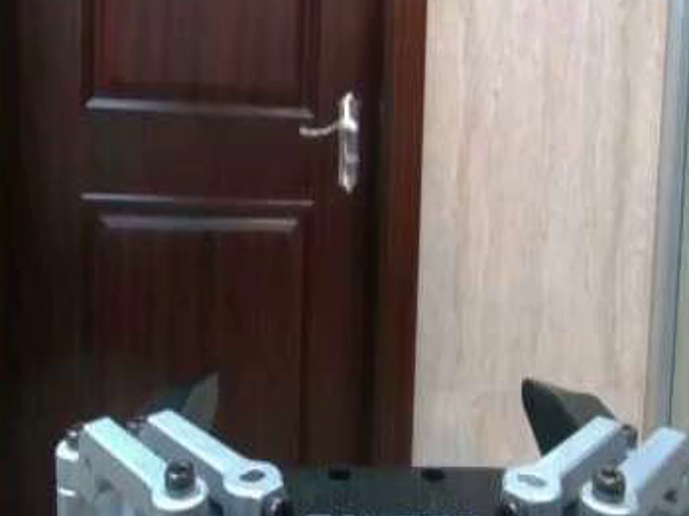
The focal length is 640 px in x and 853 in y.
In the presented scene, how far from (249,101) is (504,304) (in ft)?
1.917

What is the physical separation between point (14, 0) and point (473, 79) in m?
0.861

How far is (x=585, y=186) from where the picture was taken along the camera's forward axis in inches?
50.22

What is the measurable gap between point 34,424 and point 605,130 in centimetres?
119.8

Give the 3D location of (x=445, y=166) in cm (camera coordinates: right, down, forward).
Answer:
(19.5, -13.4, 122.6)

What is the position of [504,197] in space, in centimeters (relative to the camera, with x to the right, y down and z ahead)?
(31.3, -9.1, 125.2)

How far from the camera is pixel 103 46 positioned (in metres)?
1.194

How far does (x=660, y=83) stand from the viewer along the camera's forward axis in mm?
1281

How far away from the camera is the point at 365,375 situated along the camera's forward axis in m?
1.324

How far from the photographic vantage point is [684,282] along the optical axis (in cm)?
128.5

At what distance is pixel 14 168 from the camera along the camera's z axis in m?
1.176

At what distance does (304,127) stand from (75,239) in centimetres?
46.8

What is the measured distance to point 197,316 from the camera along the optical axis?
4.188 feet

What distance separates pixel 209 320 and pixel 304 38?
458 millimetres

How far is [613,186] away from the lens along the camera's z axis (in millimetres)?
1285

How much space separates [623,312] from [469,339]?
32.5 centimetres

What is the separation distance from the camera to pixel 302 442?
1.339 metres

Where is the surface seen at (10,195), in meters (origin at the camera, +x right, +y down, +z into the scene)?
(-0.612, -0.087, 1.169)
